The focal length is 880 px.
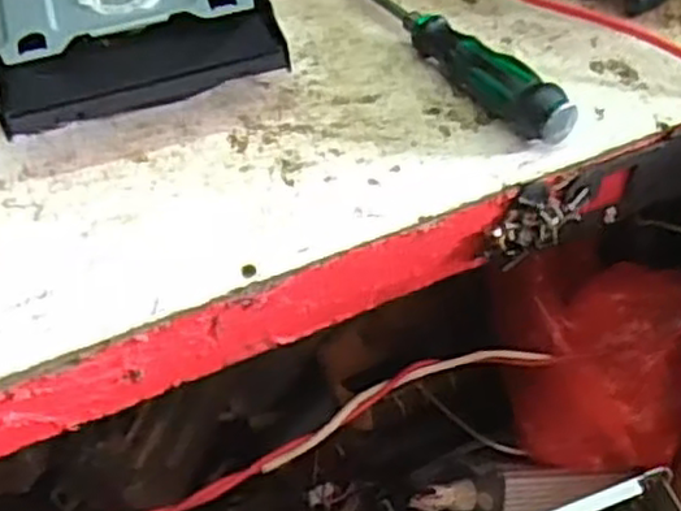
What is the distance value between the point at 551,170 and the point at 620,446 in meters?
0.303

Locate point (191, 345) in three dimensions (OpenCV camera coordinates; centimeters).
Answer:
(-6.2, 3.7, 36.8)

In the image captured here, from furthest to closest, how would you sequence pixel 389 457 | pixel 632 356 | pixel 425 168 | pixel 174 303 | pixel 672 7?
1. pixel 389 457
2. pixel 632 356
3. pixel 672 7
4. pixel 425 168
5. pixel 174 303

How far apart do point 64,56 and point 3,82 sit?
0.094ft

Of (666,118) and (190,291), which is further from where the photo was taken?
(666,118)

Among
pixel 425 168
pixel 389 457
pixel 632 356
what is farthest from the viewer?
pixel 389 457

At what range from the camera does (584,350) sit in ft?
1.917

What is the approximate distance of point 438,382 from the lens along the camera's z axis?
676mm

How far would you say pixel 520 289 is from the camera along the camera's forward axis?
60.2cm

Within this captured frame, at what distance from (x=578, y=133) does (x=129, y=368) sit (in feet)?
0.731

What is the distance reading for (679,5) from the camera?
1.494 feet

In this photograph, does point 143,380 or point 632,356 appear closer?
point 143,380

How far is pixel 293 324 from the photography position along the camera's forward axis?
0.387 m

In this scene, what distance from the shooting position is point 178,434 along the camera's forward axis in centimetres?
68.2

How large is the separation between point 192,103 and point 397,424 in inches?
13.48

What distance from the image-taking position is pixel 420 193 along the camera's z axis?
0.382 m

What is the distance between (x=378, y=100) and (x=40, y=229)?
6.52 inches

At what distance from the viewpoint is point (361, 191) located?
0.385 meters

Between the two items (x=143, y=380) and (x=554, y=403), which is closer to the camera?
(x=143, y=380)

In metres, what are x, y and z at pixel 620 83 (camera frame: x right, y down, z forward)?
(0.135, -0.083, 0.420)

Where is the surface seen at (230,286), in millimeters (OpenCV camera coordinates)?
(-44, 13, 358)

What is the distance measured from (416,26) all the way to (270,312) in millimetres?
165

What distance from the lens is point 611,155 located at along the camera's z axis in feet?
1.290
